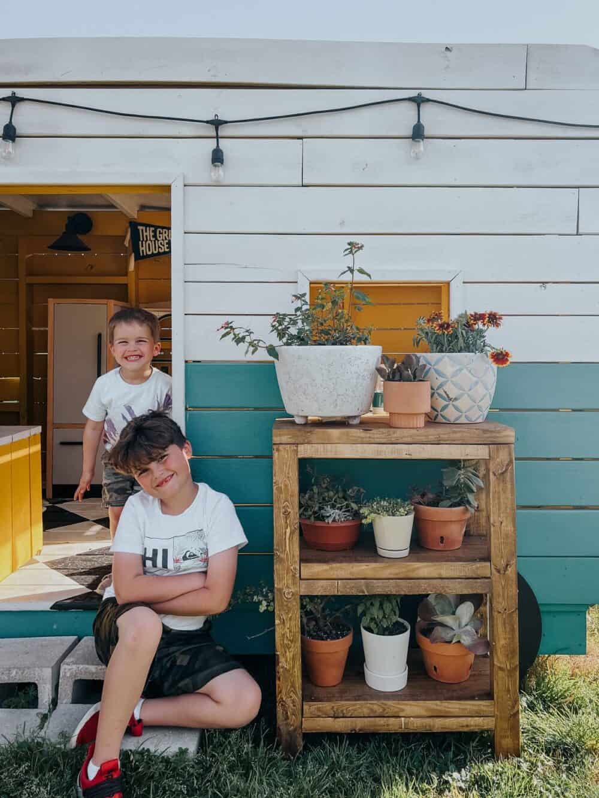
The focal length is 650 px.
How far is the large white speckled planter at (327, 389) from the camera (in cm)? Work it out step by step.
Edge pixels: (276, 378), (377, 378)
True size ≈ 32.6 cm
Size in the image = 377 − 276 = 101 px
Distance = focal length × true size ÷ size in the image = 650 × 32.6 ÷ 101 = 209.8 cm
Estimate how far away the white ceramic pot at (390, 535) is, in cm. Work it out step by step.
Edge pixels: (392, 516), (392, 559)
True size ≈ 14.1 cm
Size in the image = 559 − 516 = 43 px
Distance = focal length × true size ÷ size in the image = 650 × 14.1 ÷ 43 = 213.1 cm
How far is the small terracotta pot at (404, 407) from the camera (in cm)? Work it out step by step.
Edge pixels: (406, 381), (406, 428)
True size ≈ 15.0 cm
Size in the image = 428 − 381 = 47 px
Distance = focal length × true size ÷ size in the image = 650 × 15.0 ÷ 47 = 207.4 cm
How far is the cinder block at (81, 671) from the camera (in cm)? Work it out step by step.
Edge pixels: (92, 636), (59, 704)
True size ≈ 26.5 cm
Size in the image = √((92 − 59)² + (704 − 636)²) = 76 px
Distance = focal length × true size ÷ size in the image = 650 × 26.5 ÷ 76 = 226.6 cm
